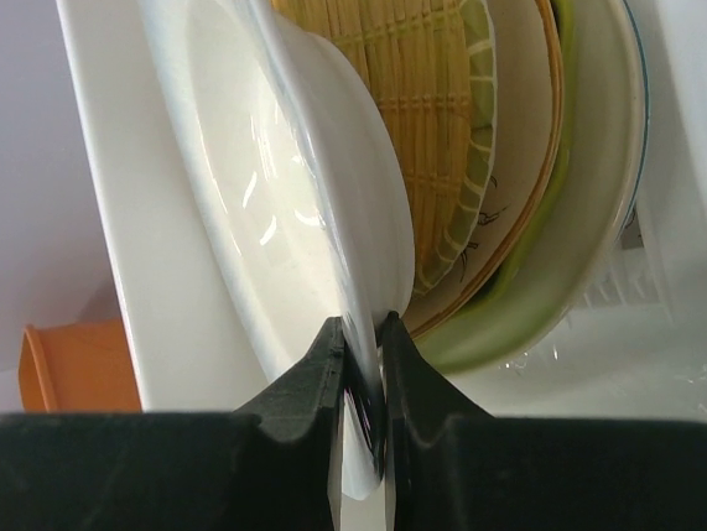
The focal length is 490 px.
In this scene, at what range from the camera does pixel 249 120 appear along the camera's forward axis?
0.22m

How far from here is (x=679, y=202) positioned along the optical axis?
18.3 cm

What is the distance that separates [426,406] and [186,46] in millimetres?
192

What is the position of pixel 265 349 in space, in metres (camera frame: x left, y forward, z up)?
(0.042, 0.234, -0.040)

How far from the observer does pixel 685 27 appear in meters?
0.17

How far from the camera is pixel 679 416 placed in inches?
8.46

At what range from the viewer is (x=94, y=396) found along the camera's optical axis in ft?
2.04

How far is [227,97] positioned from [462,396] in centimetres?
18.2

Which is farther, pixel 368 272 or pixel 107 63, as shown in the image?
pixel 107 63

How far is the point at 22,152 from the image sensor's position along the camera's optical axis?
1.508 ft

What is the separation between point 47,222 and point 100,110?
1.250 ft

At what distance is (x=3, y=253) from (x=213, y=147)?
1.611 feet

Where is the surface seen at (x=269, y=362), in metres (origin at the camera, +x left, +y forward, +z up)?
(0.040, 0.233, -0.046)

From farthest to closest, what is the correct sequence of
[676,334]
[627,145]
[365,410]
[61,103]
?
[61,103] > [676,334] > [627,145] > [365,410]

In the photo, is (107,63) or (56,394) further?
(56,394)

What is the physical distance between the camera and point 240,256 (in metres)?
0.24

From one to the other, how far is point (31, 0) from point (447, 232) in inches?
13.85

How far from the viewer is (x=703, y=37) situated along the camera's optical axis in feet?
0.54

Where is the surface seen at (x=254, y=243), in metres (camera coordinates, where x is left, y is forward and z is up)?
(0.048, 0.238, 0.011)

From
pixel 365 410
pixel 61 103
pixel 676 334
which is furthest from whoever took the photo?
pixel 61 103

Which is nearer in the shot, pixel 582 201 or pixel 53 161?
pixel 582 201

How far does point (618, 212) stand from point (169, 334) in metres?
0.22

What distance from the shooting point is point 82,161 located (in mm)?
502
